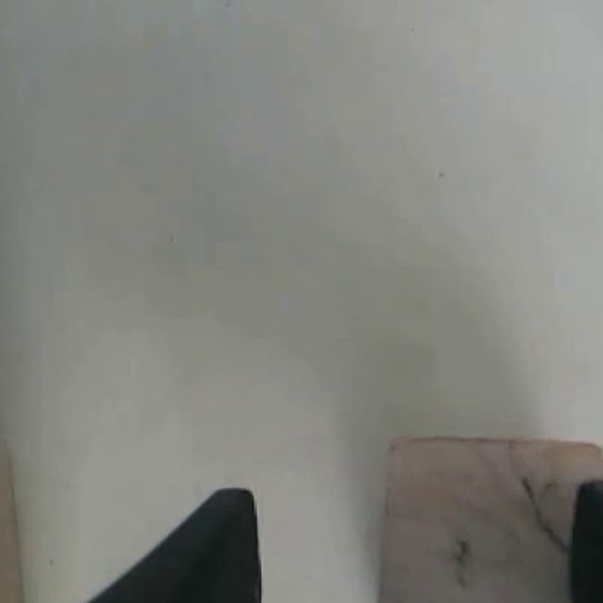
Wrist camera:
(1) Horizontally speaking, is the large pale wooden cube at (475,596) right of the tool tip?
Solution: yes
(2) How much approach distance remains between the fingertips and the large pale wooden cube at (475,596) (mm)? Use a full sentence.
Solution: Ignoring sideways offset, the large pale wooden cube at (475,596) is ahead of the fingertips along the approach axis by 5 mm.
